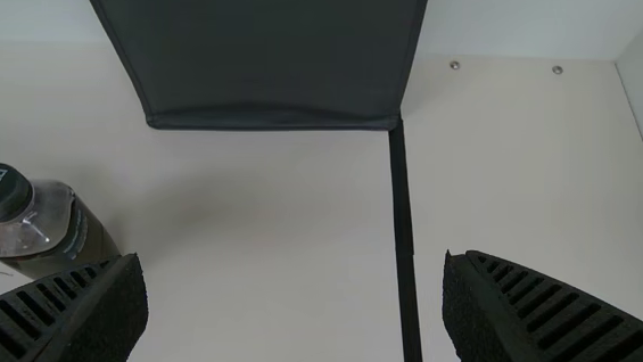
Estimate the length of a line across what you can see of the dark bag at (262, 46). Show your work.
Actual span ≈ 28.7 cm
Opposite edges: (115, 46), (414, 46)
Apparent span = 414 - 115 = 299 px
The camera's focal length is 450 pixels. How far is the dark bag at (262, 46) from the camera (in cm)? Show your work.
Depth = focal length × actual span / apparent span = 450 × 28.7 / 299 = 43.2 cm
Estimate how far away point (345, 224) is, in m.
0.48
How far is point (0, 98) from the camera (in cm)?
53.3
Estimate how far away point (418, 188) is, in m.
0.51
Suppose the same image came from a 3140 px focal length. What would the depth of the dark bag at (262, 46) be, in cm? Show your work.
Depth = focal length × actual span / apparent span = 3140 × 28.7 / 299 = 301.4 cm
